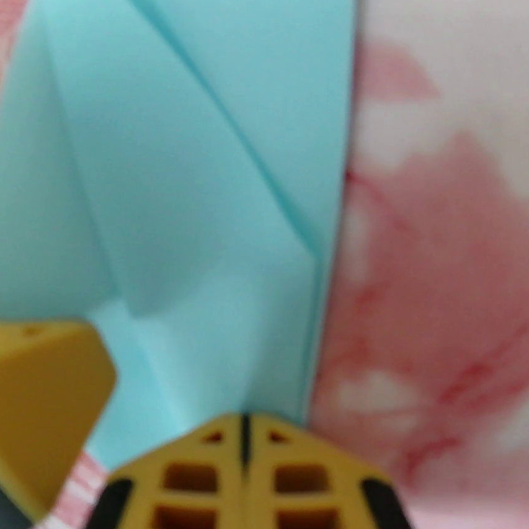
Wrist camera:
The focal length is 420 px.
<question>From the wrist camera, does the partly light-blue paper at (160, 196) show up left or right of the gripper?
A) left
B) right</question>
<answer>A</answer>
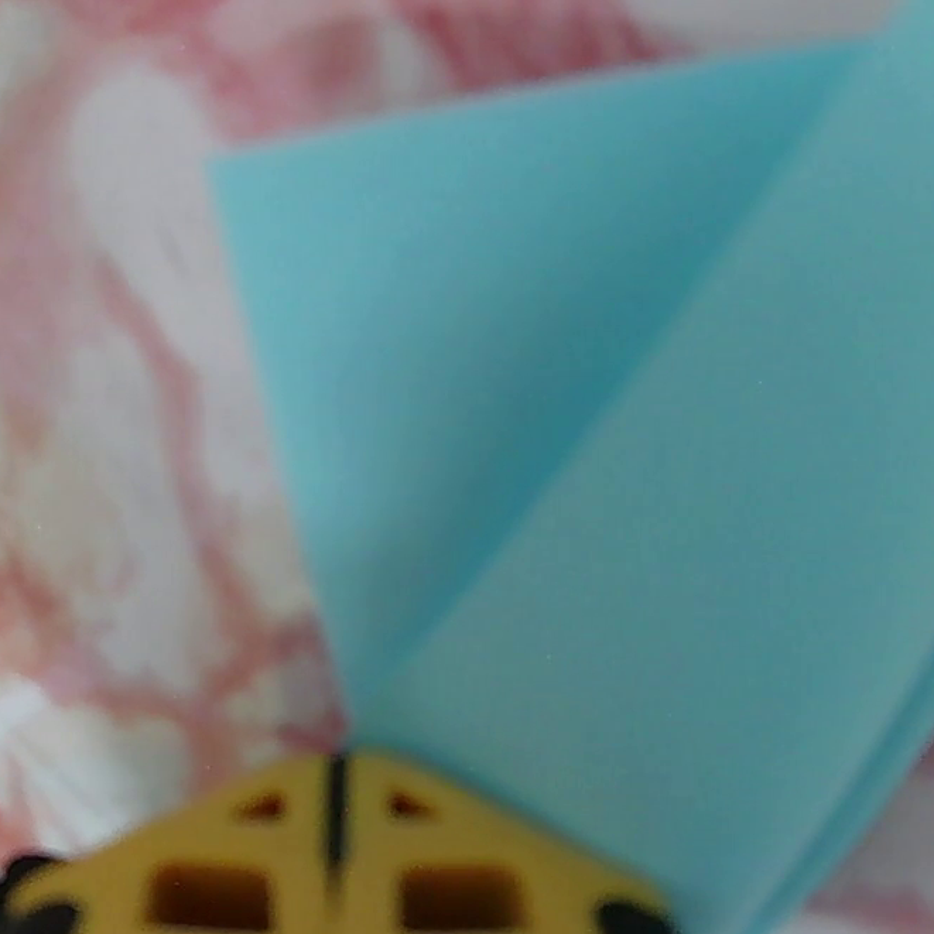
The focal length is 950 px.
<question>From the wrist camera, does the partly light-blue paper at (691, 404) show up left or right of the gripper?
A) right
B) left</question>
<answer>A</answer>
